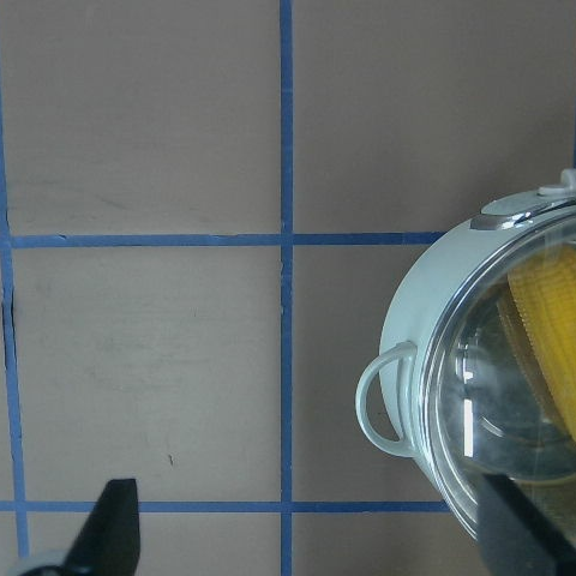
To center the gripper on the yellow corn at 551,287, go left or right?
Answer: Right.
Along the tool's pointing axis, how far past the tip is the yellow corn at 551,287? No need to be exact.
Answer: 9in.
